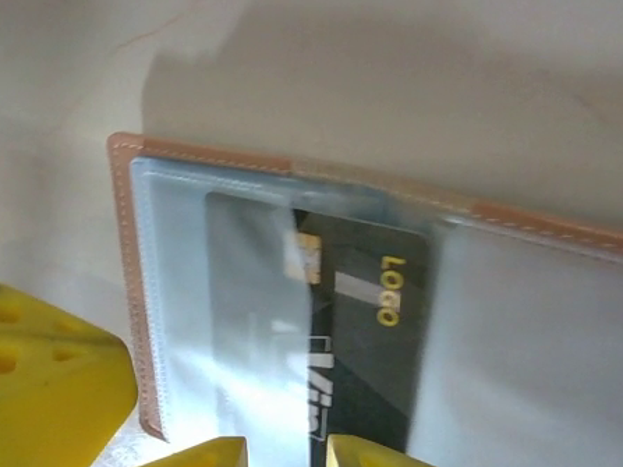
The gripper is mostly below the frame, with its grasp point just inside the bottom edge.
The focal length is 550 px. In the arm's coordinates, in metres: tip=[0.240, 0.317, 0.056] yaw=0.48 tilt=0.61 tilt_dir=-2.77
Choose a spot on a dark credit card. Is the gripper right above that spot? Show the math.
Dark credit card: pixel (374, 351)
Going straight down, the gripper lands at: (373, 376)
Gap right in the picture ≈ 0.000 m
Gap up in the picture ≈ 0.006 m
Picture right, in the arm's axes = (cos(yaw), sin(yaw)) = (cos(0.48), sin(0.48)) = (0.887, 0.462)
Picture up, in the arm's axes = (-sin(yaw), cos(yaw)) = (-0.462, 0.887)
Move = gap right × picture right + gap up × picture up = 0.000 × (0.887, 0.462) + 0.006 × (-0.462, 0.887) = (-0.003, 0.005) m
Target = tip + move = (0.240, 0.317) + (-0.003, 0.005) = (0.237, 0.322) m
Distance to move = √((-0.003)² + 0.005²) = 0.006 m
Lined up (within 0.02 m)? 0.006 < 0.02, so yes
